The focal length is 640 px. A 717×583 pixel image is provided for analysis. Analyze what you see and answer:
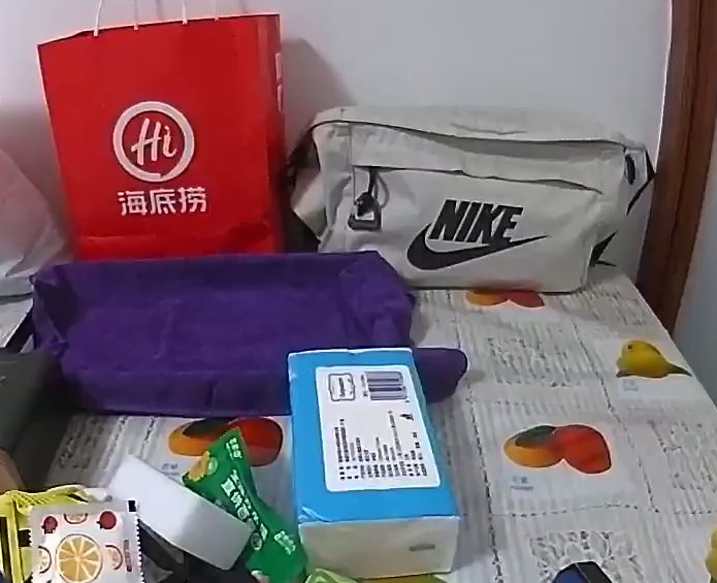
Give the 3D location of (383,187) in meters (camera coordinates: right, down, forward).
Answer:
(0.026, -0.105, 0.632)

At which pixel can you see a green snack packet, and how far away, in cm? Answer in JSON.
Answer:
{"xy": [254, 521], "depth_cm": 35.1}

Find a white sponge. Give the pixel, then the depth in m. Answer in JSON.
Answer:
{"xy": [178, 510], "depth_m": 0.307}

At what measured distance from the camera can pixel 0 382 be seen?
0.40 meters

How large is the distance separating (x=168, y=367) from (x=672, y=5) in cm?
71.9

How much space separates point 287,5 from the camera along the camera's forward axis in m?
0.67

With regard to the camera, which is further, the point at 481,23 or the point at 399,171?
the point at 481,23

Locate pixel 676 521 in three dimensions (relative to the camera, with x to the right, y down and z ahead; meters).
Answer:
(0.227, 0.150, 0.383)

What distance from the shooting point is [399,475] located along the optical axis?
342 mm

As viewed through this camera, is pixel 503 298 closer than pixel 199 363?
No

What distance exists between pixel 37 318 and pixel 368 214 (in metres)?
0.34

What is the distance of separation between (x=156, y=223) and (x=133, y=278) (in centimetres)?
6.4

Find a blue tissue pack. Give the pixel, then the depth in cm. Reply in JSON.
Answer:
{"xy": [368, 454], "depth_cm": 35.5}

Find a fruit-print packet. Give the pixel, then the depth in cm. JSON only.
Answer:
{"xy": [80, 557], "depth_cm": 29.3}

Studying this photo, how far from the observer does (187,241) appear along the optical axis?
65.3 cm

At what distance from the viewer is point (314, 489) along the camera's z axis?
0.33 m

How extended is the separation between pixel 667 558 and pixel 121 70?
621 millimetres

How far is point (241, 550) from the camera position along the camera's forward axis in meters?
0.34

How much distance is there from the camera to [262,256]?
63.8 centimetres

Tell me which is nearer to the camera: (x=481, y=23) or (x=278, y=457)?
(x=278, y=457)

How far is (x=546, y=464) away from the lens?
1.410ft

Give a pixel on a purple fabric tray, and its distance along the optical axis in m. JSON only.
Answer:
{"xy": [215, 328], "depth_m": 0.575}
